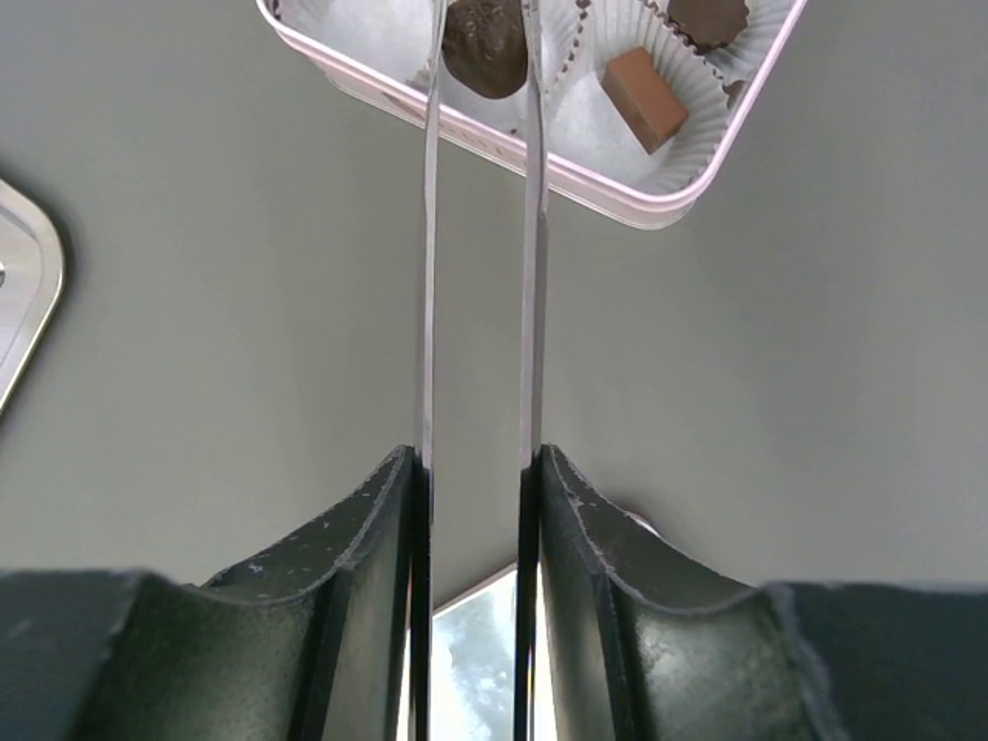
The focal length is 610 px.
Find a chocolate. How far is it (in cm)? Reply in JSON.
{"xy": [639, 93], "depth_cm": 22.6}
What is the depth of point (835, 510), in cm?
25.4
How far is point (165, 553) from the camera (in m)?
0.308
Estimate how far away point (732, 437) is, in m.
0.258
